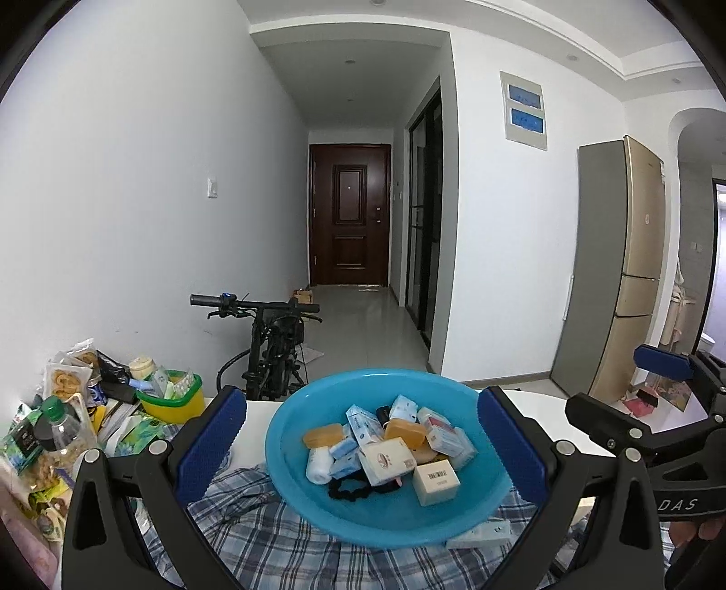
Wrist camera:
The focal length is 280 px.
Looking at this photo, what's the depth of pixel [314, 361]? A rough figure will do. 215 centimeters.
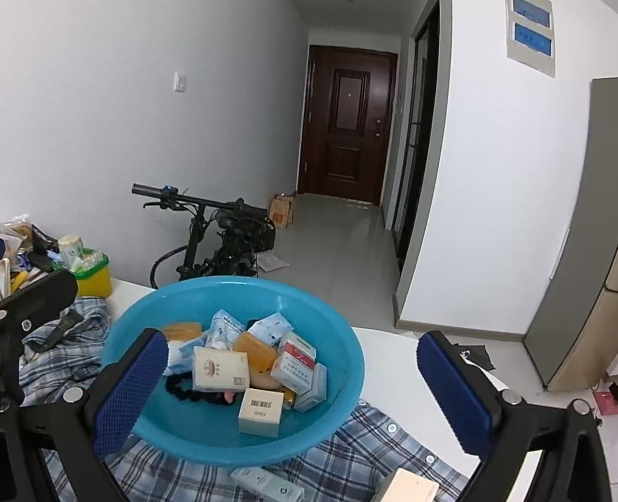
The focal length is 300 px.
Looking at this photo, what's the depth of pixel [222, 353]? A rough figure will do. 38 centimeters.
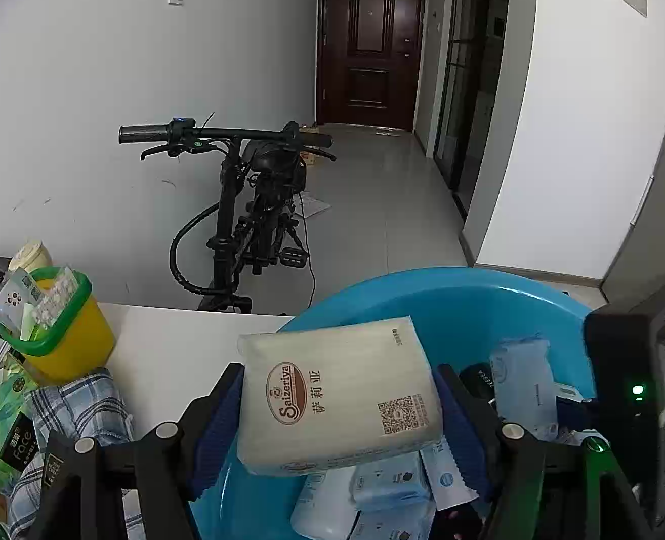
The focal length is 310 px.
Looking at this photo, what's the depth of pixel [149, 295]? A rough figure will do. 87 centimeters.
